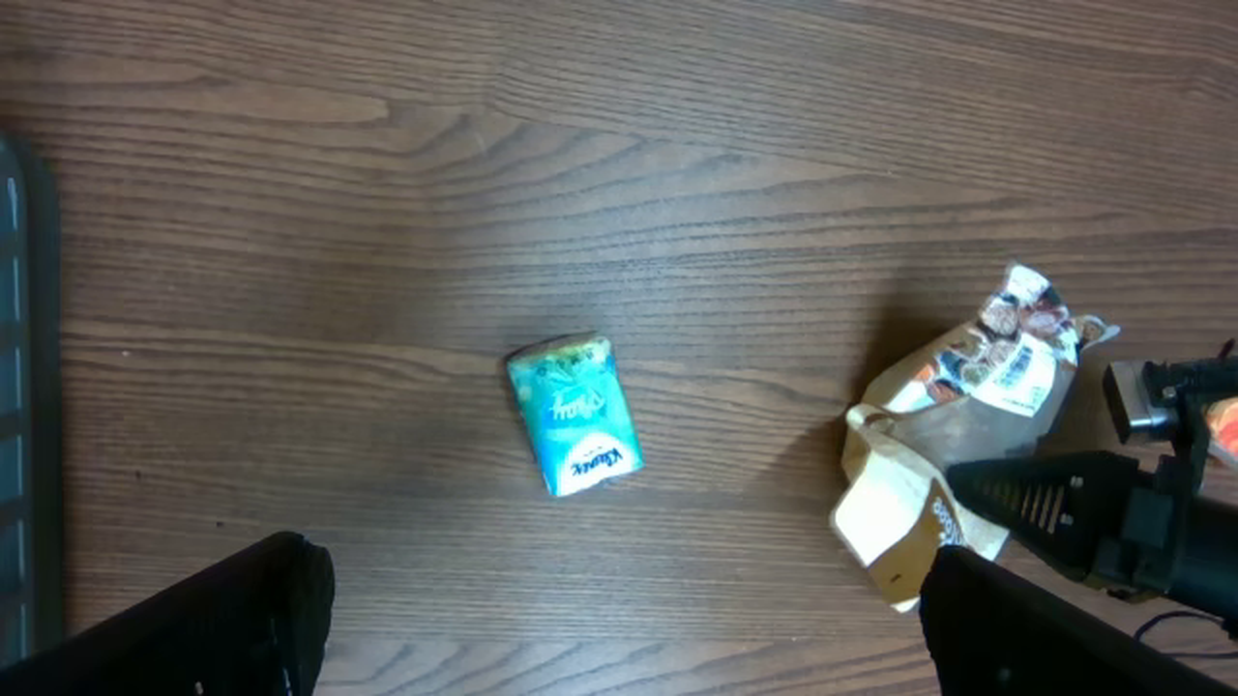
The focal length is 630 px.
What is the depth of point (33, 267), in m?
0.272
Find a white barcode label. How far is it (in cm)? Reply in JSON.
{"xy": [1016, 389], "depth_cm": 32.3}
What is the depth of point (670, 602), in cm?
36.5
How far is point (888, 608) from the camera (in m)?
0.391
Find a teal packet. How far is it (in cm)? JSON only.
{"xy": [565, 379], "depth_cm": 31.0}
